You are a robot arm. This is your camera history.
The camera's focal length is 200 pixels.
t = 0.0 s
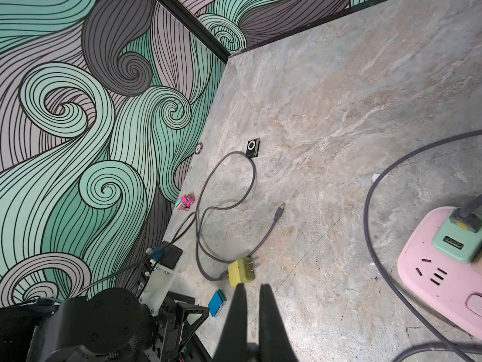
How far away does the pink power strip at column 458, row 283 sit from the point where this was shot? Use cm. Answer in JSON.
{"value_cm": 18.9}

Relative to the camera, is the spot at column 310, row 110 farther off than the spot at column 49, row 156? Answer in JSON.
{"value": false}

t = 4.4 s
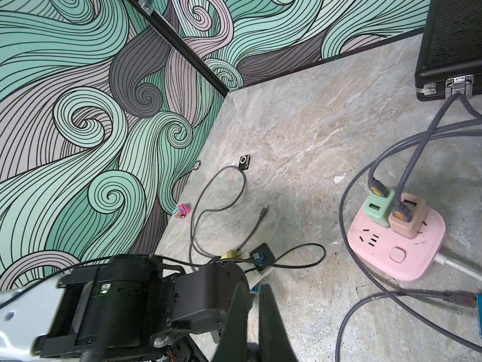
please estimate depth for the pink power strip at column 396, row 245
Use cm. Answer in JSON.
{"value_cm": 26.0}

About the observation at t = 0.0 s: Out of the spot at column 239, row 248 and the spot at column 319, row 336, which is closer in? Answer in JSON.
{"value": "spot at column 319, row 336"}

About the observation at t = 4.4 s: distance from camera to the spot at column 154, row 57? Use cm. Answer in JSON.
{"value_cm": 70.1}

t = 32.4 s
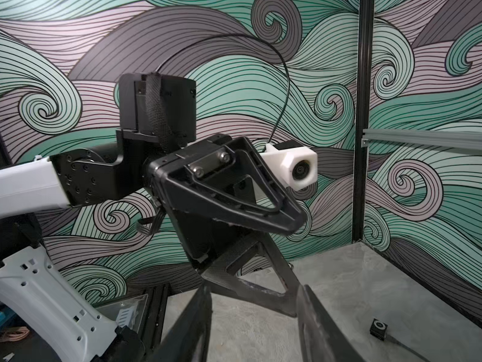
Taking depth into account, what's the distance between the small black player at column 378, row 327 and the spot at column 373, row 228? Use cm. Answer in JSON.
{"value_cm": 35.2}

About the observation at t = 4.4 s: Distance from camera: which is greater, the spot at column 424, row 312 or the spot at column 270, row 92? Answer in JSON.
{"value": "spot at column 270, row 92"}

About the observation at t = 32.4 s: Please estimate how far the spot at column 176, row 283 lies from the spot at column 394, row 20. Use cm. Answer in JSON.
{"value_cm": 99.2}

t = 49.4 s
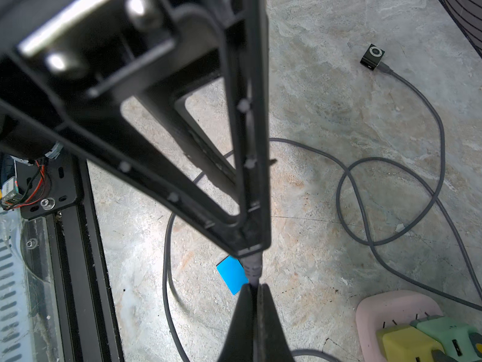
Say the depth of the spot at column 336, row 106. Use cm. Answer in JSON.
{"value_cm": 34.1}

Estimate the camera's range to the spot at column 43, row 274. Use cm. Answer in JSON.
{"value_cm": 26.6}

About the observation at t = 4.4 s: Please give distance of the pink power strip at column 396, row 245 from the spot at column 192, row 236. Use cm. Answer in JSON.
{"value_cm": 48.5}

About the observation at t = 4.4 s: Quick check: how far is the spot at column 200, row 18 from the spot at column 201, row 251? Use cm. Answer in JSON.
{"value_cm": 64.5}

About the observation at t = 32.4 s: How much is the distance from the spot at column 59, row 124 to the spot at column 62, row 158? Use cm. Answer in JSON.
{"value_cm": 43.5}

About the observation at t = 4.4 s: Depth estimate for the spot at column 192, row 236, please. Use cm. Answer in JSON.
{"value_cm": 59.7}

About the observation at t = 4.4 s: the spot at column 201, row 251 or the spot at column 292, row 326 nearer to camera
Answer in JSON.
{"value": "spot at column 292, row 326"}

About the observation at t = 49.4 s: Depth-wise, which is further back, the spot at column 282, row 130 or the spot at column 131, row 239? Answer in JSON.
{"value": "spot at column 282, row 130"}

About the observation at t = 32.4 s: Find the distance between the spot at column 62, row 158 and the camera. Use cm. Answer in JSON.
{"value_cm": 21.3}

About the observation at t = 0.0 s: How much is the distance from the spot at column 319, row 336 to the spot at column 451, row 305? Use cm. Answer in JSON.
{"value_cm": 16.3}

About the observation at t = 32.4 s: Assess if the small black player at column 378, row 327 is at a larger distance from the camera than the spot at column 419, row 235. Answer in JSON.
{"value": false}

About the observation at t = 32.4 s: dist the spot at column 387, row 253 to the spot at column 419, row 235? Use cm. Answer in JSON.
{"value_cm": 13.9}

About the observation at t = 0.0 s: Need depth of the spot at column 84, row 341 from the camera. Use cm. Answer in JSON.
{"value_cm": 19.9}

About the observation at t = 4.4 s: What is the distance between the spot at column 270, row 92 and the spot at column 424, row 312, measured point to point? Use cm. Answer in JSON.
{"value_cm": 59.7}

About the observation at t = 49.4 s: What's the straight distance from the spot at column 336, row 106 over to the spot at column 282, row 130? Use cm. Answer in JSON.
{"value_cm": 10.8}

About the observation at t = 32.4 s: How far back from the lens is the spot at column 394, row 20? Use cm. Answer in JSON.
{"value_cm": 55.8}

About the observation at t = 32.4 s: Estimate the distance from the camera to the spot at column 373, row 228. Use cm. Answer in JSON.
{"value_cm": 72.4}

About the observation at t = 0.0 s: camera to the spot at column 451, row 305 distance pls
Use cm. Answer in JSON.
{"value_cm": 18.9}

